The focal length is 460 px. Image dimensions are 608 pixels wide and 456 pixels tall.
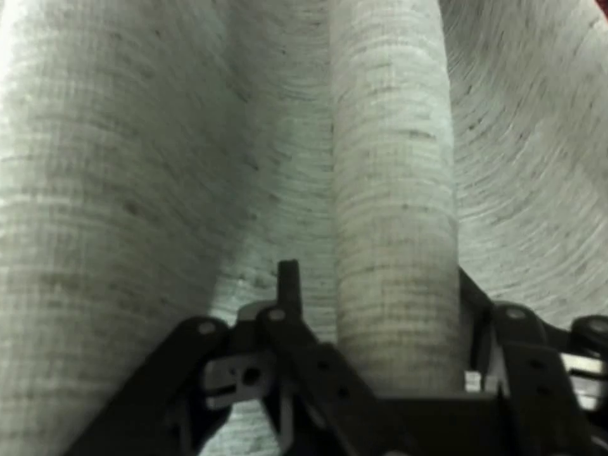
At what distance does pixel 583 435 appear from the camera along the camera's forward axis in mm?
77

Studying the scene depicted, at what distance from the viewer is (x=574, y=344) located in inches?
4.76

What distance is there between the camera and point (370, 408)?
8.3cm

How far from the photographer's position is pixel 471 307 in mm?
137

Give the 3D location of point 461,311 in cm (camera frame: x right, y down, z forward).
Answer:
(4.6, 2.5, 13.8)

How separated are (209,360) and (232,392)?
0.61 inches

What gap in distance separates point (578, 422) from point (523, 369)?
0.054ft

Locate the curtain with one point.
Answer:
[61, 253]

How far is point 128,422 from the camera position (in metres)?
0.085

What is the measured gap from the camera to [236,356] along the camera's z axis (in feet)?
0.375

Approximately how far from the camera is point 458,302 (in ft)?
0.456

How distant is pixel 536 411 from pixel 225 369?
67 mm

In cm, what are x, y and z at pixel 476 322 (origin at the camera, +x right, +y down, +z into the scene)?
(4.9, 2.7, 13.5)

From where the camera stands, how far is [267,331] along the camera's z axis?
0.380 ft
